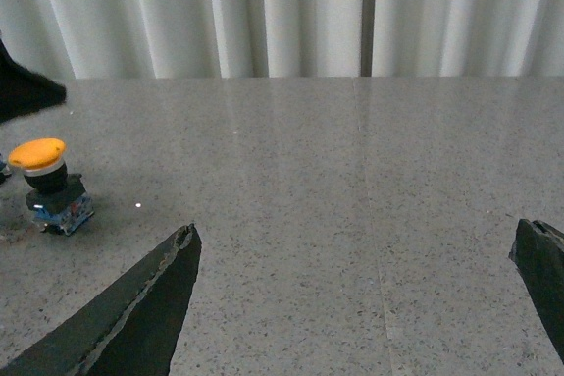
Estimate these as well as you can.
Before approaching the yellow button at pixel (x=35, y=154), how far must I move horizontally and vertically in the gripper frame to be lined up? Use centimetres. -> left by 22.7, down by 8.7
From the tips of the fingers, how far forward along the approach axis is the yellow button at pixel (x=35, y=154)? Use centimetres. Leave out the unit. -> 18.3
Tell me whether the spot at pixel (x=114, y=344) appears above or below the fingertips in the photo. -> below
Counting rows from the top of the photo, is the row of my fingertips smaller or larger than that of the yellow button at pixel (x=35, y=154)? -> larger
